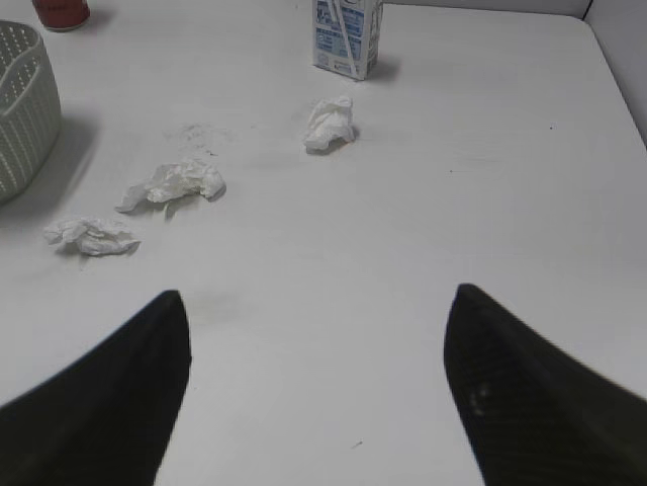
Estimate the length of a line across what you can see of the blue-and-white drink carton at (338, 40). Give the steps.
Real size ≈ 6.5 cm
Edges: (312, 40), (378, 40)
Size in the image = 378 − 312 = 66 px
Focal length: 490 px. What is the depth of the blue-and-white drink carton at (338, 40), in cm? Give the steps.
Depth = focal length × real size / size in the image = 490 × 6.5 / 66 = 48.3 cm
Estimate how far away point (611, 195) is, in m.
0.41
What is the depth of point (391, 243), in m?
0.37
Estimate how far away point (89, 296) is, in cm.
34.7
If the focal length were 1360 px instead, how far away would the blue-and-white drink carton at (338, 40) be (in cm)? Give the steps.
Depth = focal length × real size / size in the image = 1360 × 6.5 / 66 = 133.9 cm
